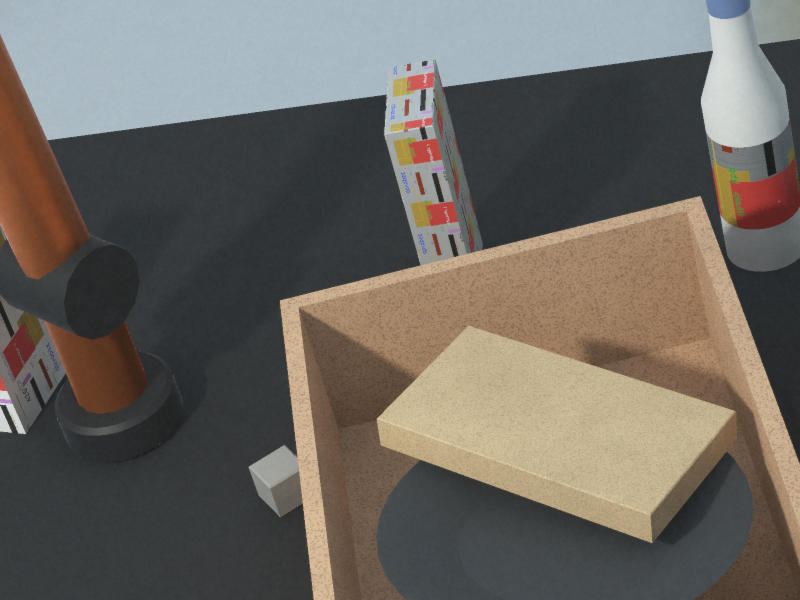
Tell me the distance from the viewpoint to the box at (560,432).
around 1.45m
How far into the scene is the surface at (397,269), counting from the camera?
around 1.81m
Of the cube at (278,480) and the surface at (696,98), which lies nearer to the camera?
the cube at (278,480)
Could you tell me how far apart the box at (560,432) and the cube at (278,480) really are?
around 0.25m
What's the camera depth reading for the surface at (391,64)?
around 3.57m
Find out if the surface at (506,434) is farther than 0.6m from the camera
yes
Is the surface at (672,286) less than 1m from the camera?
no
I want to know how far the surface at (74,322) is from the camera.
around 1.61m
